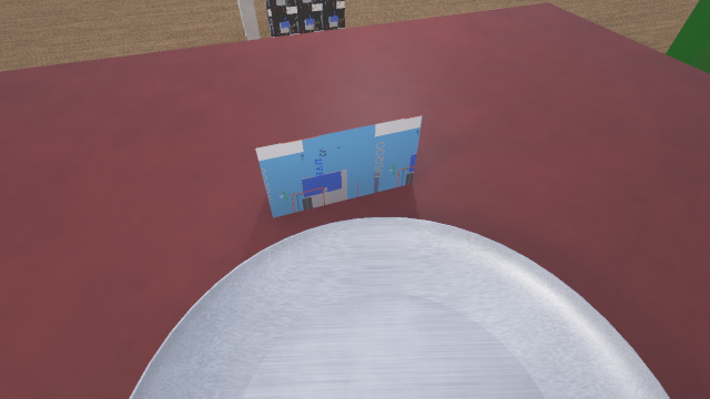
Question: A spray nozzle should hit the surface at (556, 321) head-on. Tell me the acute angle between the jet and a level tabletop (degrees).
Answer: 59

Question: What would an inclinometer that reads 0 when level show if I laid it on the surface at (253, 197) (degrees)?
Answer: 0

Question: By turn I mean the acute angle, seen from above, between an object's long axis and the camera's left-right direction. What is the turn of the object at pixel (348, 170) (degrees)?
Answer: 19

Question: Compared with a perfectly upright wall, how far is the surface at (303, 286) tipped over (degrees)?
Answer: 69

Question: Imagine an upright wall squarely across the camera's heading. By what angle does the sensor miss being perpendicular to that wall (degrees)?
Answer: 45

